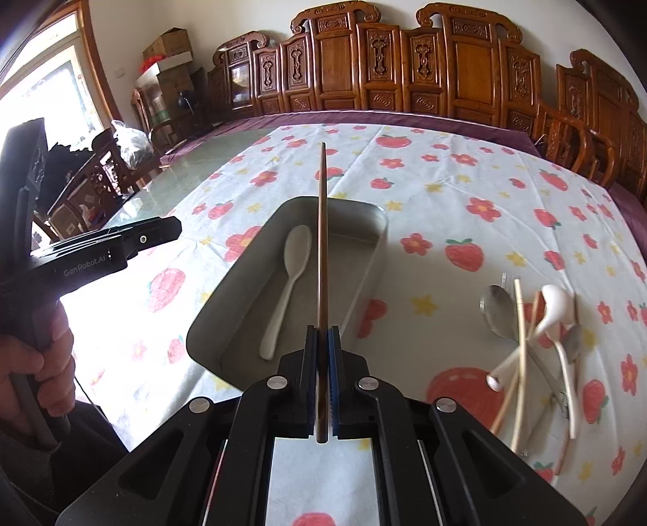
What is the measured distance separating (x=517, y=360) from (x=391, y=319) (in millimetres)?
131

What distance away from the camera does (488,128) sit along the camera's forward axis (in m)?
0.77

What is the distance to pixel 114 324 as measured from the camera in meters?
0.28

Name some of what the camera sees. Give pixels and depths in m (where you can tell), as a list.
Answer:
- long brown chopstick [322,242]
- flowered cloth [465,170]: 0.367 m
- grey metal tray [366,258]

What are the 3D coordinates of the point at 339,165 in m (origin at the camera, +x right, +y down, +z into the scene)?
(0.033, -0.197, 0.427)

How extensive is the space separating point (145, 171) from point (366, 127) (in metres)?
1.58

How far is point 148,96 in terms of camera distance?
1131mm

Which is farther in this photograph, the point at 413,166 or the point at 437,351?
the point at 413,166

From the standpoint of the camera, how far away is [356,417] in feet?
0.22

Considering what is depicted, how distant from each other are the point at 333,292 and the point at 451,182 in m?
0.28

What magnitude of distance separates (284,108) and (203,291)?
4.620 feet

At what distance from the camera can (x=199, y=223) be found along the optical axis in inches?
15.27

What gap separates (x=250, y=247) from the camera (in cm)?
24.0

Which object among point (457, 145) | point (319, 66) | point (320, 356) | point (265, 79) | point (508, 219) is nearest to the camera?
point (320, 356)

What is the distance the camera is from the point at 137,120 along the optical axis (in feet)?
4.12

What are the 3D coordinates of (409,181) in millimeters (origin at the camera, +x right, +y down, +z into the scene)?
(138, -145, 360)

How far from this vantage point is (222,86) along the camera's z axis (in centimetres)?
131.5

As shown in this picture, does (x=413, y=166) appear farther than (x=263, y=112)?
No
